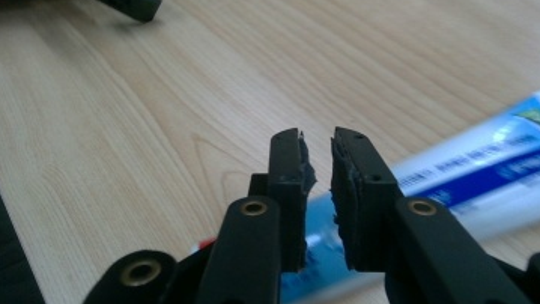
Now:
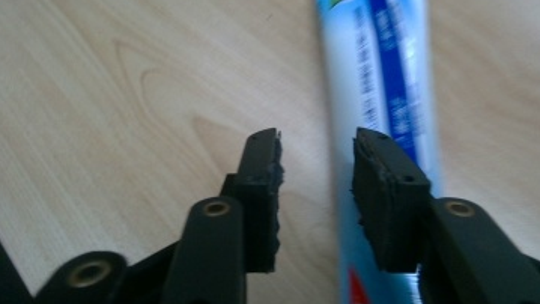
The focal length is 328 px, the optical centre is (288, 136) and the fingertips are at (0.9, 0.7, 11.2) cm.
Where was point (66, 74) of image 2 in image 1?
[144, 168]
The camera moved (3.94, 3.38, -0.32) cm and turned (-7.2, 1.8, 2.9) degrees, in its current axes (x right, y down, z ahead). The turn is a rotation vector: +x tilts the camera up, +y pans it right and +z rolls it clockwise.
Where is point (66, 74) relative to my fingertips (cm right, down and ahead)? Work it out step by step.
In image 1: (144, 168)
Lens distortion: small
Without the rotation = (144, 168) rotated by (7.2, -1.8, -2.9) degrees = (133, 134)
Disparity in x = 133 − 66 = 67 px
Pixels from centre = 133 − 288 = -155 px
Depth = (focal length × move right − pixels from centre × move ahead) / disparity = (328 × 3.94 − (-155) × (-0.32)) / 67 = (1292.32 − 49.6) / 67 = 1242.72 / 67 = 18.5 cm
Right of the camera = (x − centre x) × depth / focal length = (66 − 288) × 18.5 / 328 = -12.5 cm
Down from the camera = (y − centre y) × depth / focal length = (74 − 136) × 18.5 / 328 = -3.5 cm
From the fingertips = (right, down, depth) − fingertips = (-12.5, -3.5, 18.5) − (0.9, 0.7, 11.2) = (-13.4, -4.2, 7.3) cm
Between the fingers? no
